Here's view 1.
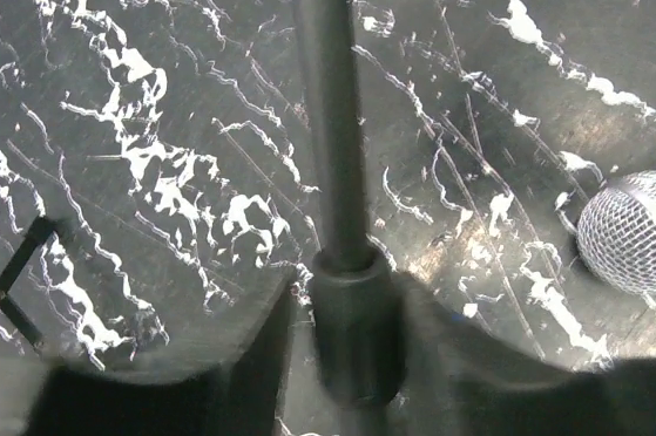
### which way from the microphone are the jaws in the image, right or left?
left

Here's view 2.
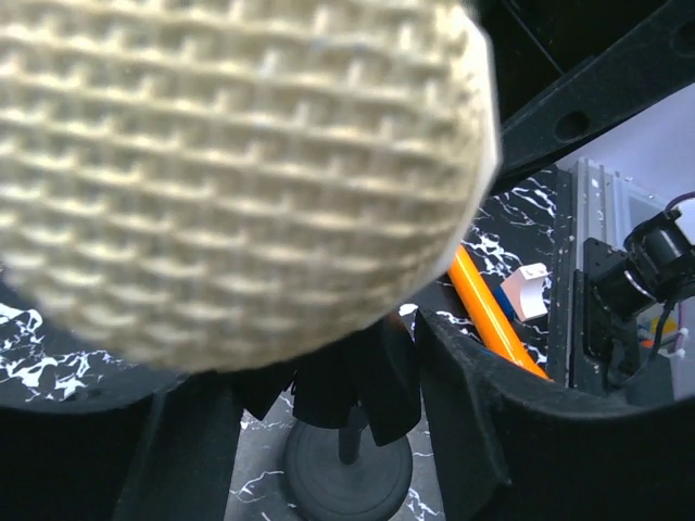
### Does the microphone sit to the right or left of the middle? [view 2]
left

